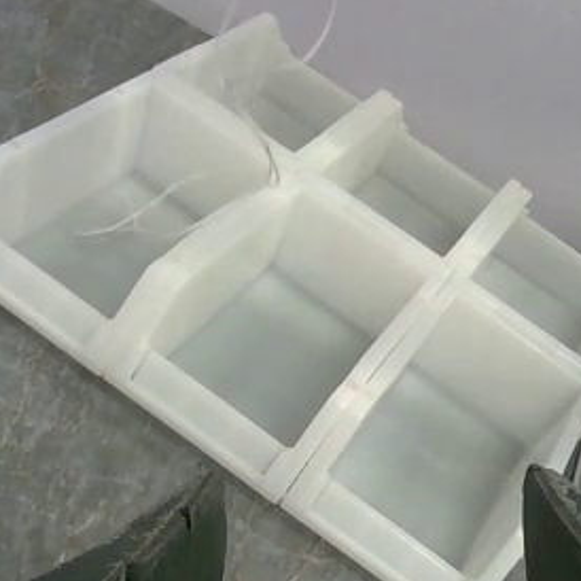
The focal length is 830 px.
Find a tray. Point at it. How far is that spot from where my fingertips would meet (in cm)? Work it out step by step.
Where the fingertips would meet: pixel (371, 494), depth ≈ 14.9 cm
Tray: pixel (263, 278), depth ≈ 57.8 cm
Forward = object depth − fingertip depth = 57.8 − 14.9 = 42.9 cm
Right of the fingertips ≈ -8.1 cm
Down from the fingertips ≈ -9.4 cm
Total distance = √(forward² + right² + down²) = √(42.9² + (-8.1)² + (-9.4)²) = 44.7 cm
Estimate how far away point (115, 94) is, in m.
0.519
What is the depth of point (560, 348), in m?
0.535
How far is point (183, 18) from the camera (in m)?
0.736
